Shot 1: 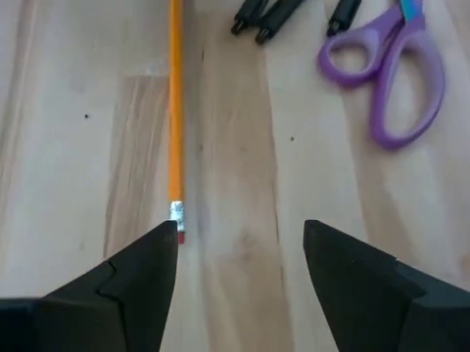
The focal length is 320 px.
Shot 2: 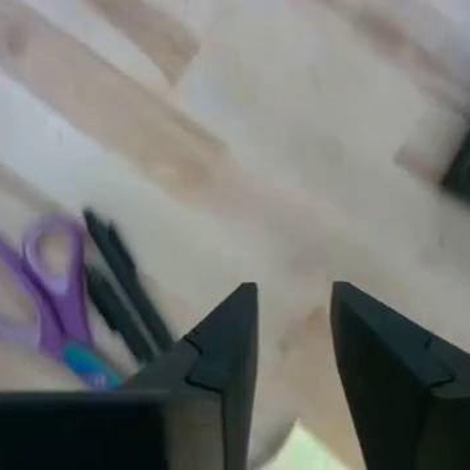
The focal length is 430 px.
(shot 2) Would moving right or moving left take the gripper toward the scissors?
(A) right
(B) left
(B) left
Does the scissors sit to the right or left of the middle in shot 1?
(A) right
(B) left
(A) right
